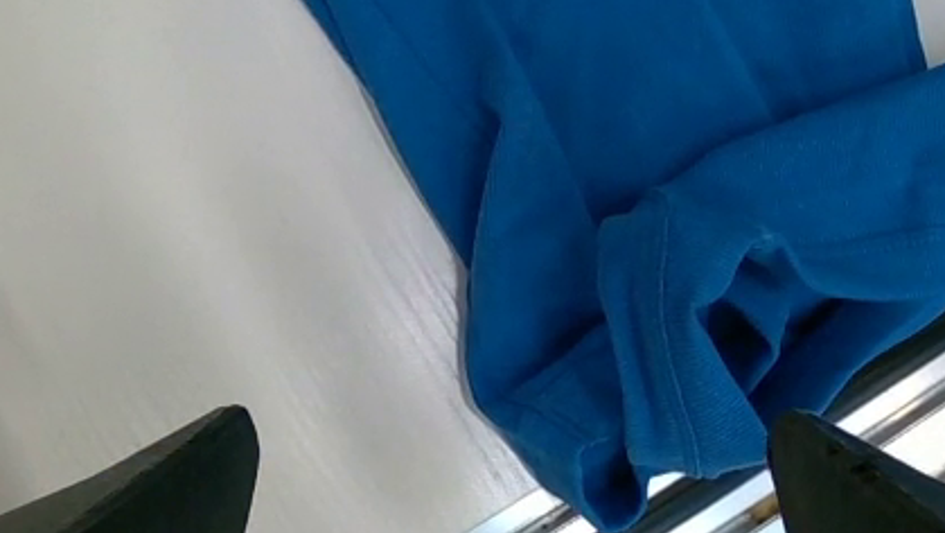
Input: Along the direction of approach, how far does the blue garment at column 614, row 5 lie ahead of the tips?
Options: 12 cm | 21 cm
Output: 21 cm
Input: lateral delta fingertips to the blue garment at column 614, row 5
Options: 3 cm left | 3 cm right
Output: 3 cm right
